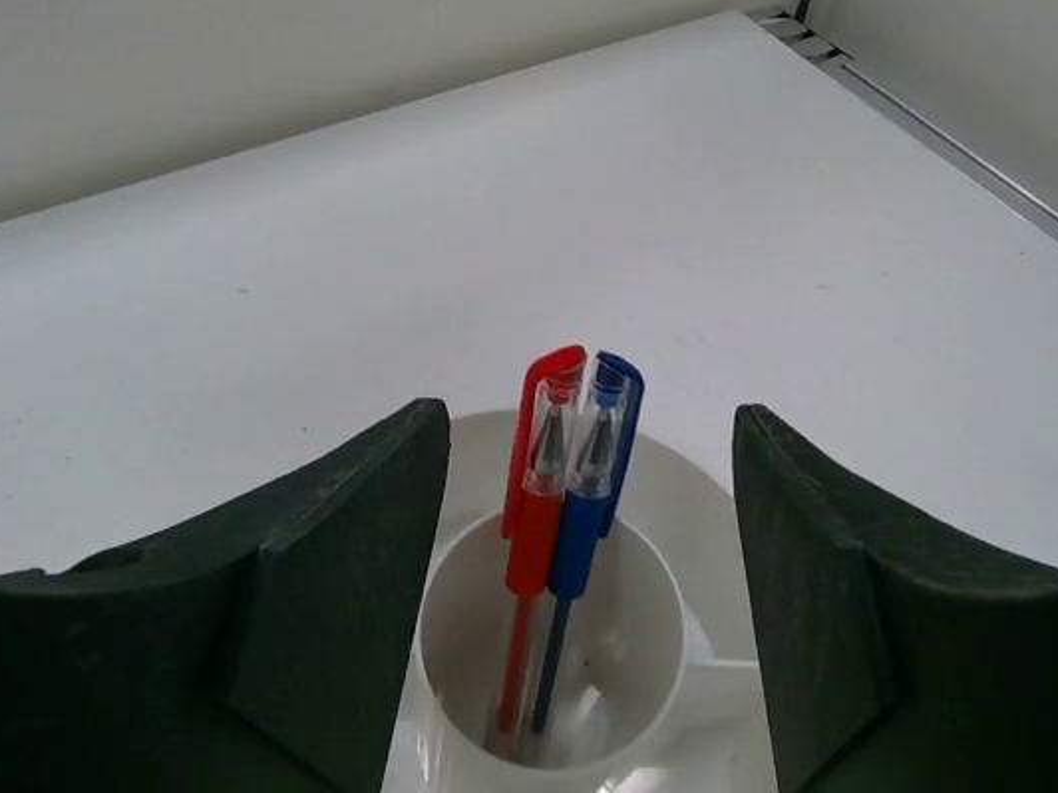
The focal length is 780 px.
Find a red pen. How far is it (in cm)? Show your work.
Location: (549, 396)
Endpoints: (504, 534), (553, 542)
Size in the image = √((553 − 504)² + (542 − 534)²) = 50 px
Real size ≈ 1.2 cm
Depth = focal length × real size / size in the image = 780 × 1.2 / 50 = 18.7 cm
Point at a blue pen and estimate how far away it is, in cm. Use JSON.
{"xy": [615, 390], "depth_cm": 17.3}
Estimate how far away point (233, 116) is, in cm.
40.7
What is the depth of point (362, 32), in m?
0.425
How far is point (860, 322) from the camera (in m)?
0.422
